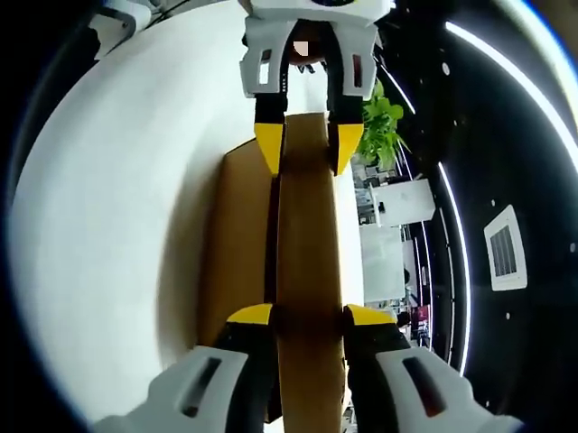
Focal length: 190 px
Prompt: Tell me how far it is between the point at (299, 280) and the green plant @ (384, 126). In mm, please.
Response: 694

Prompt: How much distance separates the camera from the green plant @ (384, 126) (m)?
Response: 0.601

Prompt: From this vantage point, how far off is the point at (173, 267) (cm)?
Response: 15.1

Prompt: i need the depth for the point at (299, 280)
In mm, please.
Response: 118

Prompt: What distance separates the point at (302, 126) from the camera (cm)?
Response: 17.8

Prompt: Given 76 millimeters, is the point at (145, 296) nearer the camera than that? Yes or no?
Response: No.

